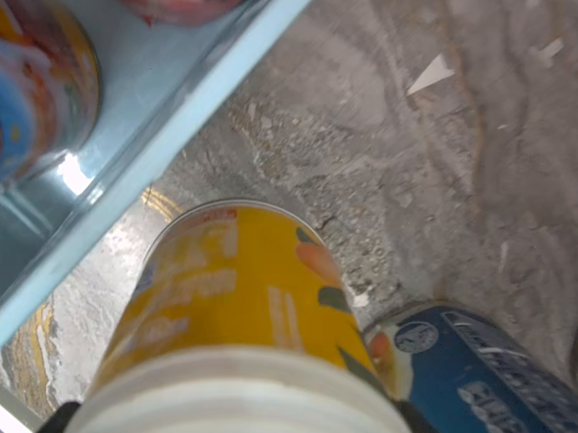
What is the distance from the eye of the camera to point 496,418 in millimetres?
142

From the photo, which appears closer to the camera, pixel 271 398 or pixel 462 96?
pixel 271 398

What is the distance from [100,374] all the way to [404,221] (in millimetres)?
147

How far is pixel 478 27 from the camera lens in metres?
0.173

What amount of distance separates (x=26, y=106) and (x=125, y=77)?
2.72 inches

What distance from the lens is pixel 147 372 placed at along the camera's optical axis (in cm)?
6.2

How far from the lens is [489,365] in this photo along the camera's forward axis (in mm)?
160

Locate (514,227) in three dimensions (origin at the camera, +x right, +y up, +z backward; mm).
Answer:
(98, -3, -200)

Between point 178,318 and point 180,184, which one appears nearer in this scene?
point 178,318

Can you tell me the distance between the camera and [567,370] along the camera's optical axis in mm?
228

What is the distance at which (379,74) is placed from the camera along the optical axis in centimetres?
17.1

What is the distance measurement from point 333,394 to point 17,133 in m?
0.082

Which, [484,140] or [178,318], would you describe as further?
[484,140]

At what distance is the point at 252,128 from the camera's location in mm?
167

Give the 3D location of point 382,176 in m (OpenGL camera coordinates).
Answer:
(0.038, 0.016, -0.183)

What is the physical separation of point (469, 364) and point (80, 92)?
0.158 m

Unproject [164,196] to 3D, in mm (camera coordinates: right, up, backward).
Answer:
(-52, 8, -168)

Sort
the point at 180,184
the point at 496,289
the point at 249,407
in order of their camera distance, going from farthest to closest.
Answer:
the point at 496,289, the point at 180,184, the point at 249,407

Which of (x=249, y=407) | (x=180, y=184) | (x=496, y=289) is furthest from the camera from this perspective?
(x=496, y=289)

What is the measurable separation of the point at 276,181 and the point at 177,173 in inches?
1.60

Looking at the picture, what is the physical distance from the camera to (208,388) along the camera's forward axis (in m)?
0.061

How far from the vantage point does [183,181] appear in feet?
0.550

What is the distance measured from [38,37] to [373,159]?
12.9 cm
